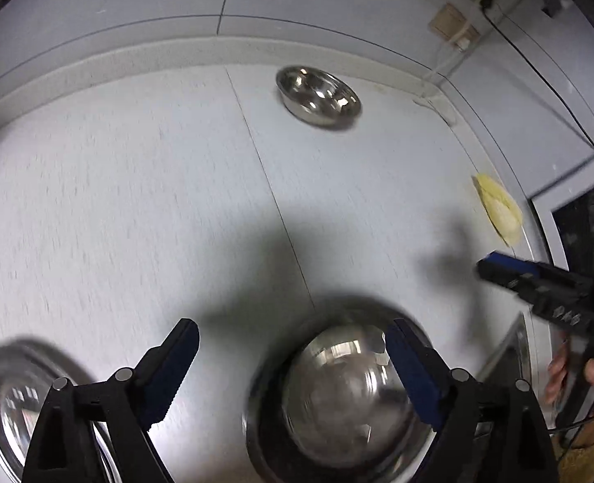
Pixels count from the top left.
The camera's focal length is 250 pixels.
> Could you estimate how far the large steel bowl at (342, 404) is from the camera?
20.0 centimeters.
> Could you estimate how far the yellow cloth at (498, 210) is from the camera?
42.7 centimeters.
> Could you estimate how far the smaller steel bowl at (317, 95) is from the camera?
34.7 centimeters.
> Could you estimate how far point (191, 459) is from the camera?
14.7 centimeters.
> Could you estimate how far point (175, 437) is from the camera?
15.1 centimeters.
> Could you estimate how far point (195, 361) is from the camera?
18.5 centimeters.
